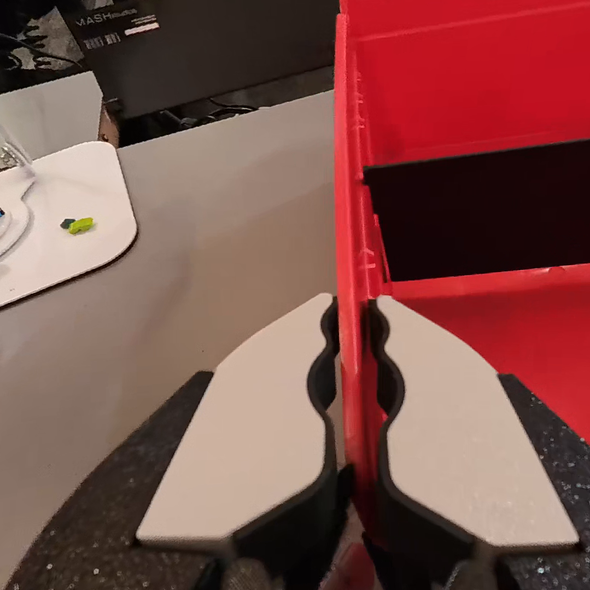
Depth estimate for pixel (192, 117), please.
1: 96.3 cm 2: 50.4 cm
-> 2
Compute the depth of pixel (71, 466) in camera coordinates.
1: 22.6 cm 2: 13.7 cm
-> 1
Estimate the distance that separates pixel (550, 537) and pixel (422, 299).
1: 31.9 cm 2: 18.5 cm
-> 2
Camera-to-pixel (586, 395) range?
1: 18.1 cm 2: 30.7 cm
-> 1
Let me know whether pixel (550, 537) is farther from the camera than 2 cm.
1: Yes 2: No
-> 1
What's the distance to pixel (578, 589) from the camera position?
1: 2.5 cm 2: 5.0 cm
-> 2
